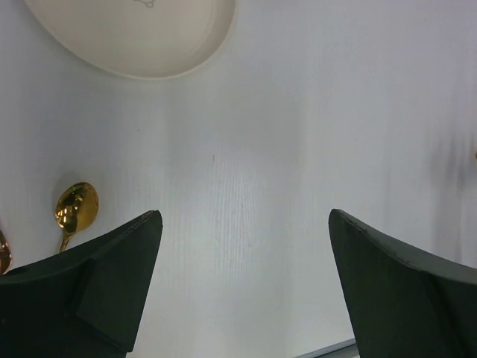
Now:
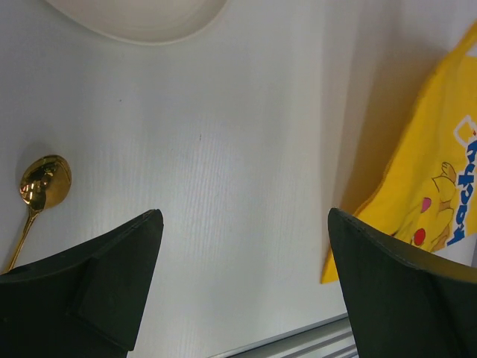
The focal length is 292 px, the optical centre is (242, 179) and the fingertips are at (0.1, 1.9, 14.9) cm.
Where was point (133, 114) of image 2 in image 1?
[150, 142]
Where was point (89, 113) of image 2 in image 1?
[112, 143]
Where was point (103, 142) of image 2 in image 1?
[126, 168]
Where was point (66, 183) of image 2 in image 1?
[94, 207]
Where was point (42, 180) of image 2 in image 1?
[74, 205]
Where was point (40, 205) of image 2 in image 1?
[73, 228]
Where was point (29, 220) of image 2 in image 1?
[64, 242]
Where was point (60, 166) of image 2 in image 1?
[88, 191]
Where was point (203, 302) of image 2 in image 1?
[228, 317]
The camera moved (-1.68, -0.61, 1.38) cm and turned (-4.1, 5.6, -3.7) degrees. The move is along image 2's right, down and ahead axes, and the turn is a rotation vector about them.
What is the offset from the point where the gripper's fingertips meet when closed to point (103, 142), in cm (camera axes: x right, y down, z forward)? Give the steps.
Match in image 1: (126, 168)
Lens distortion: small
Without the rotation = (126, 168) rotated by (4.1, -5.6, 3.7) degrees = (92, 137)
Parallax in x = 92 - 103 = -11 px
Pixels from centre = 92 - 242 = -150 px
Depth = (focal length * move right - pixels from centre * move ahead) / parallax = (292 * (-1.68) - (-150) * 1.38) / (-11) = (-490.56 - (-207)) / (-11) = -283.56 / (-11) = 25.8 cm
Right of the camera = (x - centre x) * depth / focal length = (103 - 242) * 25.8 / 292 = -12.3 cm
Down from the camera = (y - centre y) * depth / focal length = (142 - 179) * 25.8 / 292 = -3.3 cm
Offset = (right, down, depth) - fingertips = (-12.3, -3.3, 25.8) - (0.1, 1.9, 14.9) = (-12.4, -5.2, 10.9) cm
Is that point where the fingertips would close? no
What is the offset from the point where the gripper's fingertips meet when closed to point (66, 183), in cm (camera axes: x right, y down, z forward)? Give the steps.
Match in image 1: (94, 207)
Lens distortion: small
Without the rotation = (94, 207) rotated by (4.1, -5.6, 3.7) degrees = (56, 176)
Parallax in x = 56 - 66 = -10 px
Pixels from centre = 56 - 242 = -186 px
Depth = (focal length * move right - pixels from centre * move ahead) / parallax = (292 * (-1.68) - (-186) * 1.38) / (-10) = (-490.56 - (-256.68)) / (-10) = -233.88 / (-10) = 23.4 cm
Right of the camera = (x - centre x) * depth / focal length = (66 - 242) * 23.4 / 292 = -14.1 cm
Down from the camera = (y - centre y) * depth / focal length = (183 - 179) * 23.4 / 292 = 0.3 cm
Offset = (right, down, depth) - fingertips = (-14.1, 0.3, 23.4) - (0.1, 1.9, 14.9) = (-14.2, -1.6, 8.5) cm
Is that point where the fingertips would close? no
